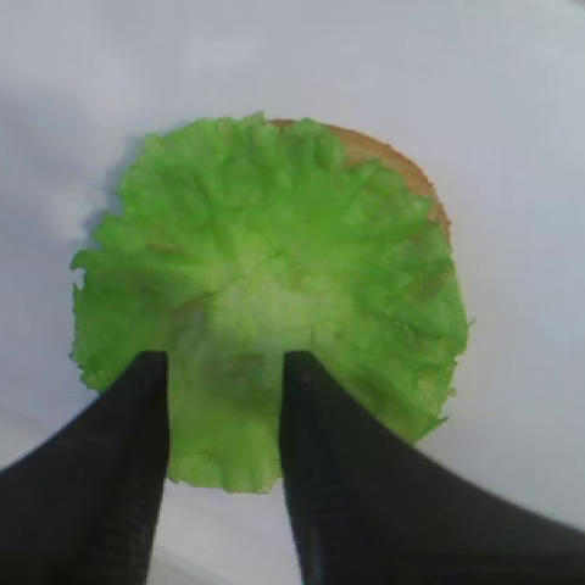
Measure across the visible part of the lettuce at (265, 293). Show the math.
Physical size: about 12.0 cm
Edge pixels: (73, 358), (444, 234)
Apparent size = sqrt((444 - 73)^2 + (358 - 234)^2) = 391 px
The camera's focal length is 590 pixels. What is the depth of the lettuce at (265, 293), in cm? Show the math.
Depth = focal length * physical size / apparent size = 590 * 12.0 / 391 = 18.1 cm
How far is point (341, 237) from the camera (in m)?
0.17
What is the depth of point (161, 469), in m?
0.11
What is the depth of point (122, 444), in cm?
8.0
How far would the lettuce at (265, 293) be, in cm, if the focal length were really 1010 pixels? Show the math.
Depth = focal length * physical size / apparent size = 1010 * 12.0 / 391 = 31.0 cm
